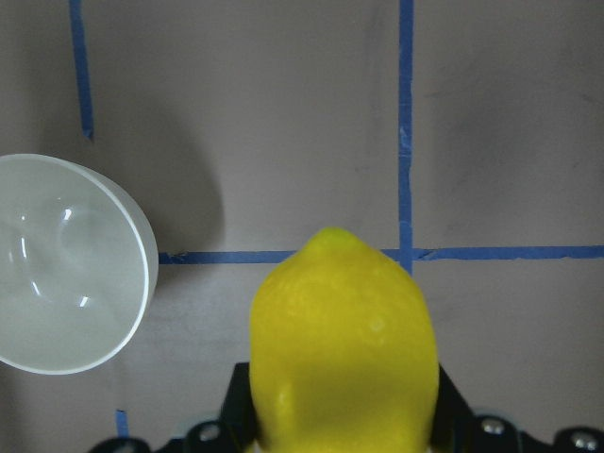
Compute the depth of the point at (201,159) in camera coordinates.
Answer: About 337 millimeters.
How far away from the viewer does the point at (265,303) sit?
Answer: About 131 millimeters.
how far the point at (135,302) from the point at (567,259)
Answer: About 342 millimeters.
